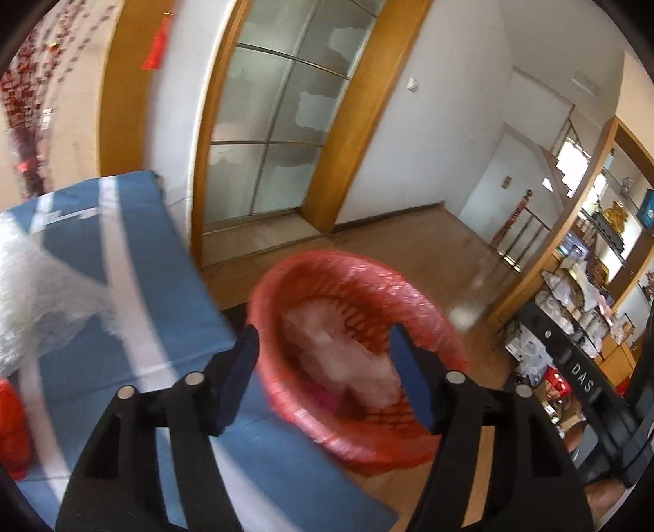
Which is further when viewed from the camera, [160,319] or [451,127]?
[451,127]

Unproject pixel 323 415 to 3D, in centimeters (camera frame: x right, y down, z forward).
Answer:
(-0.1, 11.1, 16.5)

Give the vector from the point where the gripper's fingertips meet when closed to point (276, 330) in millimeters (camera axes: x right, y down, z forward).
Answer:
(-43, 22, 89)

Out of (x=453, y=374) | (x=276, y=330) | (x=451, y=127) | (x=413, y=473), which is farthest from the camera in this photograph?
(x=451, y=127)

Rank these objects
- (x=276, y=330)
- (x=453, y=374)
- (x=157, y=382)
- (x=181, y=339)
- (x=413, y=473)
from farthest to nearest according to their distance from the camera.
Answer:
(x=413, y=473) > (x=276, y=330) > (x=181, y=339) > (x=157, y=382) > (x=453, y=374)

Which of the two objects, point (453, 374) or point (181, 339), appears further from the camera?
point (181, 339)

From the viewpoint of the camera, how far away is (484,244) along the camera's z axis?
3307 millimetres

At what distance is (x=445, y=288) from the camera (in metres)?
1.891

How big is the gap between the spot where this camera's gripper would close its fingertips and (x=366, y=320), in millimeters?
302

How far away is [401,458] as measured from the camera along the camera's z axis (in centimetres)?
15.6

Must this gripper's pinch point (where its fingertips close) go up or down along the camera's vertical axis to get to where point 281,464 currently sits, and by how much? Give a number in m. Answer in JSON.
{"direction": "down", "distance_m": 0.105}

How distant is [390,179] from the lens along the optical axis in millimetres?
1946

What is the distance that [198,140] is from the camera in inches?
27.97

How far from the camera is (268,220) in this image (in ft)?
5.612

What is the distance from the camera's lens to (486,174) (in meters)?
4.243

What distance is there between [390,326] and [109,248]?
0.422m

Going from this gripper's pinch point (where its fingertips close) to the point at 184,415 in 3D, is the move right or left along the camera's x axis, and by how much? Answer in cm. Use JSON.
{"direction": "left", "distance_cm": 4.0}

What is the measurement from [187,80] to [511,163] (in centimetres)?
557.0

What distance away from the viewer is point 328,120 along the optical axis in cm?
143.7

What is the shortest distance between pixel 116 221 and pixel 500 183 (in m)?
5.756

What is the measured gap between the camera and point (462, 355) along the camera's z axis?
290 millimetres

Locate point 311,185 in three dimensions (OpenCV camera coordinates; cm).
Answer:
(-9.7, -58.7, 173.0)

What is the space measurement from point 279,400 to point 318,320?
0.642ft

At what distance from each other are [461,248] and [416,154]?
1375mm

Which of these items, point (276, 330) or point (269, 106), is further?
point (269, 106)

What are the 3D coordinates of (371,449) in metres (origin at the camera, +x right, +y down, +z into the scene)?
(0.036, 0.140, 0.154)

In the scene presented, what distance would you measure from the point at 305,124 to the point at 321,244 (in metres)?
0.806
